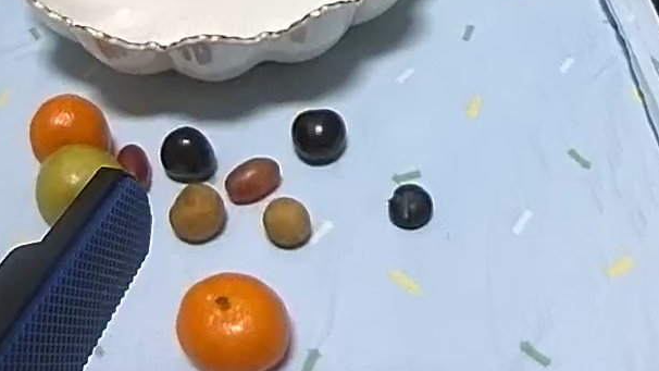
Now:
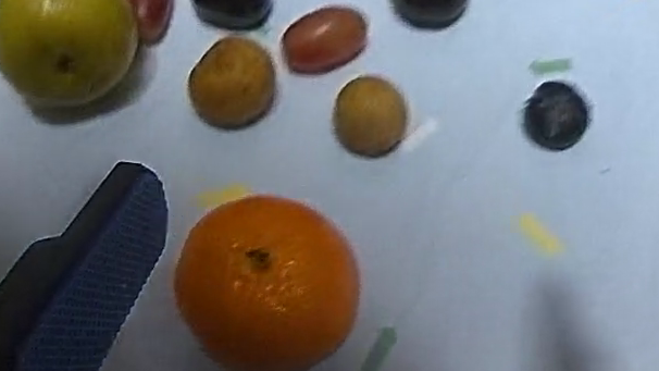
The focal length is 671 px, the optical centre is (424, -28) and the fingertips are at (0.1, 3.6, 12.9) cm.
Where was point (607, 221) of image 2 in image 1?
[452, 268]
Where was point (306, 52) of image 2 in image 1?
[241, 189]
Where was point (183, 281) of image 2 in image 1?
[180, 326]
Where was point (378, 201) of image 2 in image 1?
[299, 274]
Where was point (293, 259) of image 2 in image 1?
[243, 300]
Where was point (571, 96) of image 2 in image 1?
[418, 192]
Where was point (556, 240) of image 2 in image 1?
[416, 284]
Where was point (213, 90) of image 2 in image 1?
[185, 219]
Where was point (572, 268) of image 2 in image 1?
[430, 300]
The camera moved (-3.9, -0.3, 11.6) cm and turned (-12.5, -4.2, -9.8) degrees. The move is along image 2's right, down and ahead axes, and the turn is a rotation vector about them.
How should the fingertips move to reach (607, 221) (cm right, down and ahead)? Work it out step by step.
In image 1: (452, 268)
Lens distortion: too large to triangulate
Depth ≈ 18.8 cm
Right of the camera ≈ 5.6 cm
Down from the camera ≈ 7.5 cm
From the fingertips = (right, down, depth) - fingertips = (5.6, 7.5, 18.8) - (0.1, 3.6, 12.9) = (5.5, 3.9, 5.9) cm
Is that point where the fingertips would close? no
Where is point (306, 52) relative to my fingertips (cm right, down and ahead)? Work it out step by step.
In image 1: (241, 189)
Lens distortion: too large to triangulate
Depth ≈ 20.8 cm
Right of the camera = (x - centre x) * depth / focal length = (306 - 424) * 20.8 / 671 = -3.7 cm
Down from the camera = (y - centre y) * depth / focal length = (52 - (-28)) * 20.8 / 671 = 2.5 cm
From the fingertips = (right, down, depth) - fingertips = (-3.7, 2.5, 20.8) - (0.1, 3.6, 12.9) = (-3.8, -1.1, 7.9) cm
Is that point where the fingertips would close? no
